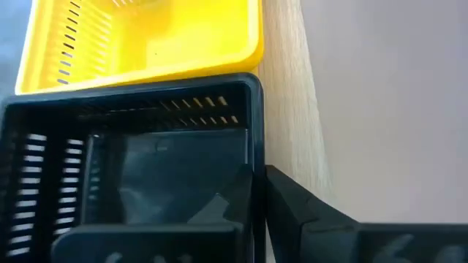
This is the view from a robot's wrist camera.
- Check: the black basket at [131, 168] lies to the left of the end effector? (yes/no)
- yes
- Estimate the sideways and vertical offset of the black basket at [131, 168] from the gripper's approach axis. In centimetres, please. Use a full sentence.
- Move the gripper 8.5 cm to the left and 2.6 cm down.
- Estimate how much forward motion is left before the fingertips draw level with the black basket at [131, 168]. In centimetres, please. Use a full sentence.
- The approach depth from the fingertips to the black basket at [131, 168] is about 5.4 cm.
